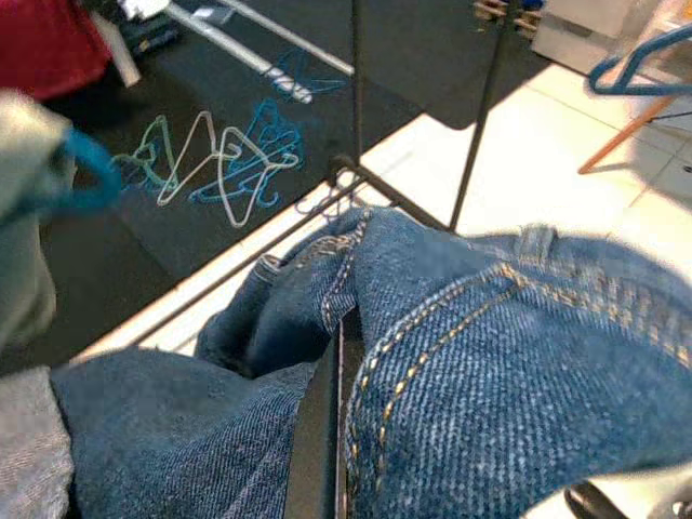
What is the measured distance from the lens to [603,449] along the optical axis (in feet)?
0.225

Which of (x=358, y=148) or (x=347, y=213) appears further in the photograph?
(x=358, y=148)

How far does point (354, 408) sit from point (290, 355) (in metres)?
0.070

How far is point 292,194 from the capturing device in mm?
1161

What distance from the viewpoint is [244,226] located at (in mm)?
1104

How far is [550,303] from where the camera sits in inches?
3.59

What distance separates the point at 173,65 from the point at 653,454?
1.700 m

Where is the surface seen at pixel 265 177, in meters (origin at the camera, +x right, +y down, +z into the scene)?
(-0.228, -0.219, 1.191)

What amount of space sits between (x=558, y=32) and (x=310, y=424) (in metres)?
1.792

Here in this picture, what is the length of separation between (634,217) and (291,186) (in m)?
0.897

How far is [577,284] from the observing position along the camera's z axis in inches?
3.96

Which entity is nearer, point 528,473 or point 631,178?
point 528,473

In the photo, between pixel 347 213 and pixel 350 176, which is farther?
pixel 350 176

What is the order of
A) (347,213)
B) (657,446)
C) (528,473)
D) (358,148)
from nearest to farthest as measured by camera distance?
(528,473), (657,446), (347,213), (358,148)

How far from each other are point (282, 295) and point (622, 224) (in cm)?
121.8

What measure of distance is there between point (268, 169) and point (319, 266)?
3.691 feet

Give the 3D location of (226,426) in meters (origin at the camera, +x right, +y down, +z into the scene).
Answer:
(-0.030, 0.040, 0.105)

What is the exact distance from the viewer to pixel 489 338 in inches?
3.11

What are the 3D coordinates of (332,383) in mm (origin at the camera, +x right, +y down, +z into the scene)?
(-3, 23, 81)

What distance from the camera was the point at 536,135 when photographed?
1.316 meters

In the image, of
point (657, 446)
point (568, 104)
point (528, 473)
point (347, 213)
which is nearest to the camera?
point (528, 473)

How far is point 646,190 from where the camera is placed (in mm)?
1198

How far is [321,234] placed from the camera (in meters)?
0.154
